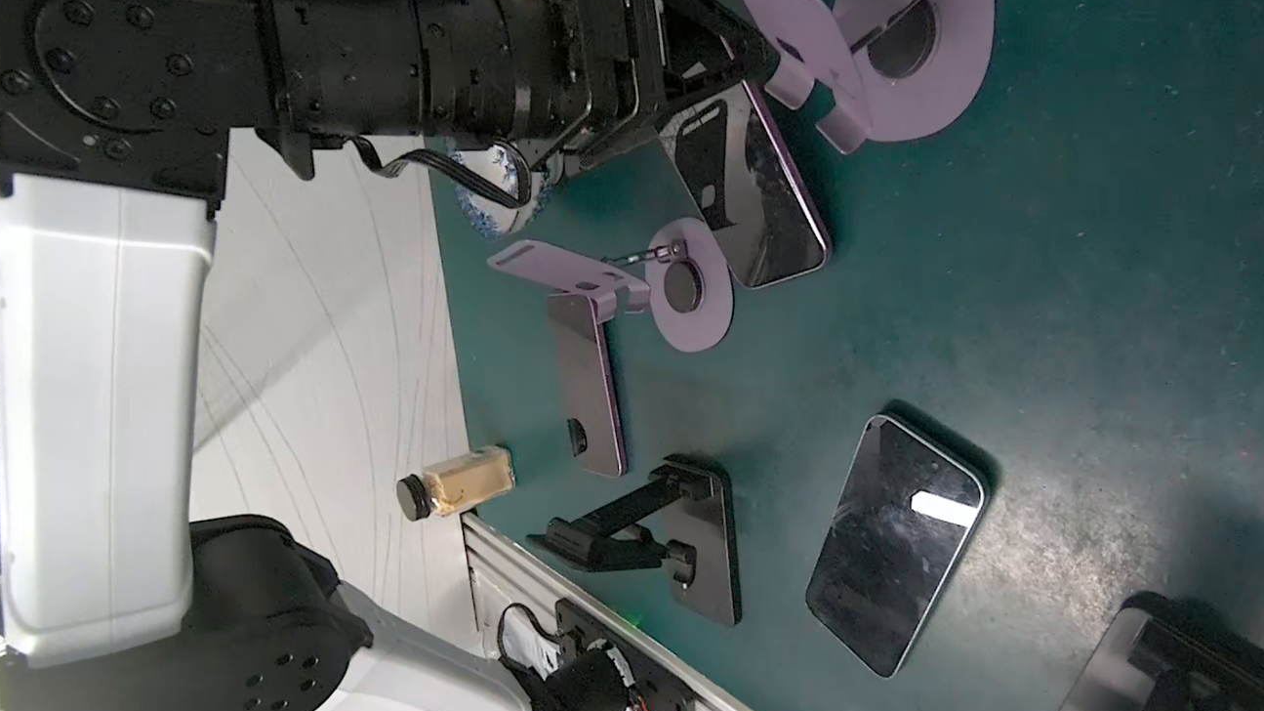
the phone @ <910, 508> z distance from camera	356 millimeters
object width the phone @ <910, 508>	70 millimeters
